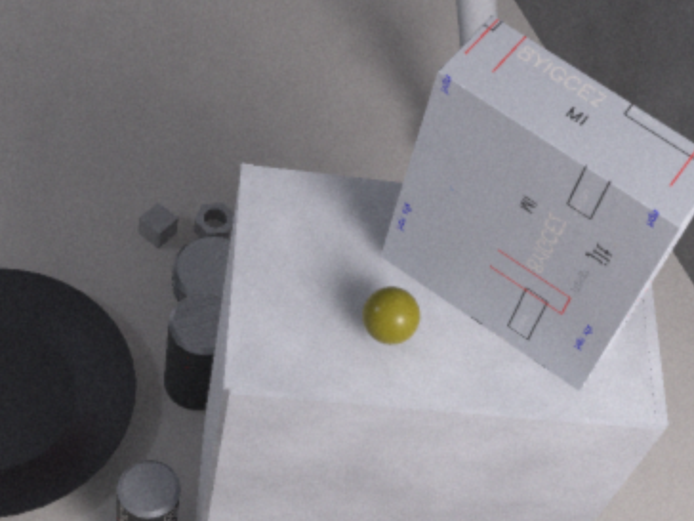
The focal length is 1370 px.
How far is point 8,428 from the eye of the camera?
1.326m

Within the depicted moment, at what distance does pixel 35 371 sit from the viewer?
1363 mm

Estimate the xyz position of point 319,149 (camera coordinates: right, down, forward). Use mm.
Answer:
(-31, -126, 1571)

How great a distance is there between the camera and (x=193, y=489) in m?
1.323

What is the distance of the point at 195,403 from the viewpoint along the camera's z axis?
1352mm

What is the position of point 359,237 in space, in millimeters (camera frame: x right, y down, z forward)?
(9, -16, 988)

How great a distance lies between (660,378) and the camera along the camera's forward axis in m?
0.959

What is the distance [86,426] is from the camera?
4.373 feet

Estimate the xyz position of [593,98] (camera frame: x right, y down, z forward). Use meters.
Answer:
(0.149, -0.098, 0.820)

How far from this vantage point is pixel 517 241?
0.875 m

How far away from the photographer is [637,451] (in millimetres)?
966

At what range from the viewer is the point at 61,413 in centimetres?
134.2
